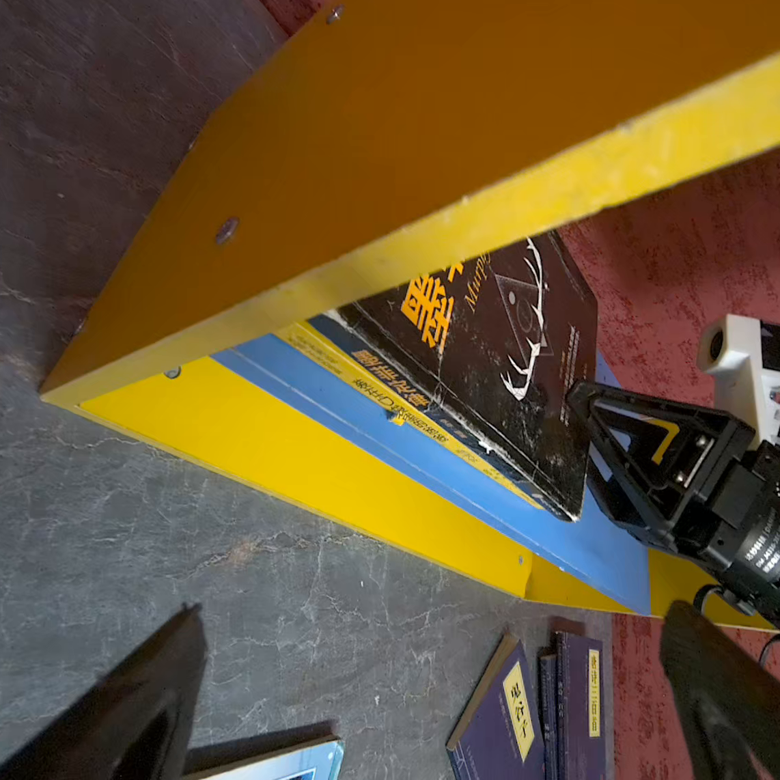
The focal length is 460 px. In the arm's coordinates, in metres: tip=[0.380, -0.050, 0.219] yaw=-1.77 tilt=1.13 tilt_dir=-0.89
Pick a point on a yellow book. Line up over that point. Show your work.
Yellow book: at (386, 393)
Where the gripper would land: (62, 576)
Error right in the image: about 0.042 m
Error up in the image: about 0.065 m
Image right, in the arm's axes = (cos(yaw), sin(yaw)) = (cos(-1.77), sin(-1.77)) = (-0.198, -0.980)
Image up, in the arm's axes = (-sin(yaw), cos(yaw)) = (0.980, -0.198)
Move = error right * image right + error up * image up = 0.042 * (-0.198, -0.980) + 0.065 * (0.980, -0.198) = (0.055, -0.054) m
Target = tip + move = (0.380, -0.050) + (0.055, -0.054) = (0.435, -0.104) m
Length of the move = sqrt(0.055^2 + (-0.054)^2) = 0.077 m
Lined up before the move (within 0.02 m)? 0.077 >= 0.02, so no
